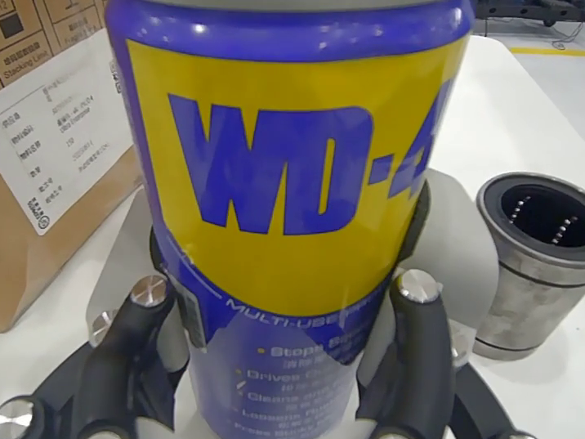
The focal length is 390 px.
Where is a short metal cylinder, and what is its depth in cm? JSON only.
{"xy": [547, 262], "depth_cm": 13.5}
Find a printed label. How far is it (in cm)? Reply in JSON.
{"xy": [56, 143], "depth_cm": 20.6}
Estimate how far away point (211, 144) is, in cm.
6.2
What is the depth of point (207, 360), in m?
0.103
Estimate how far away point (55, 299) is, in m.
0.213
